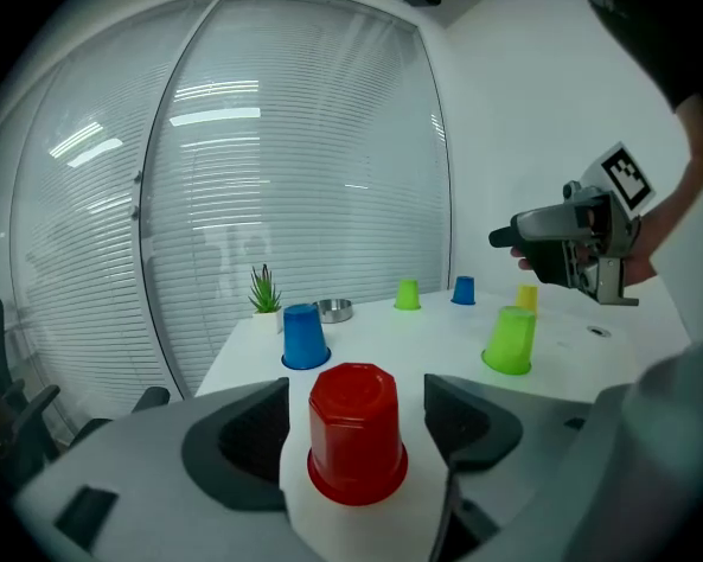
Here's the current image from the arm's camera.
- the blue cup at pixel (304, 339) camera range: 21 cm
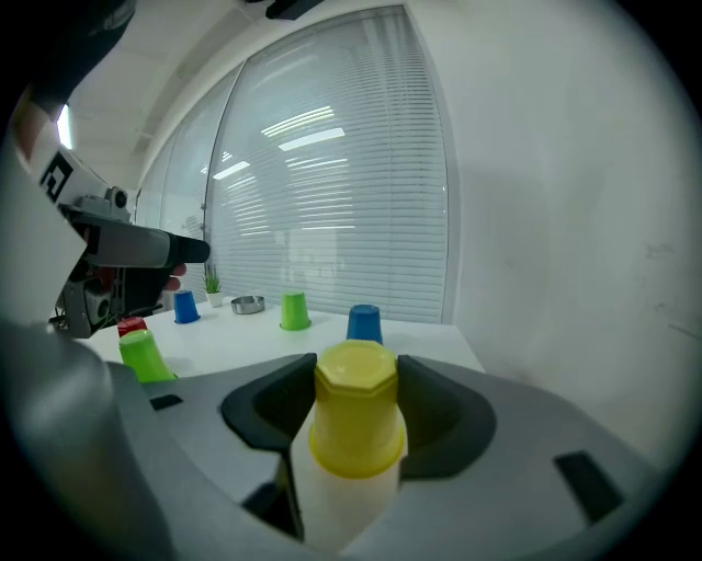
- the metal bowl at pixel (249, 305) camera range: 41 cm
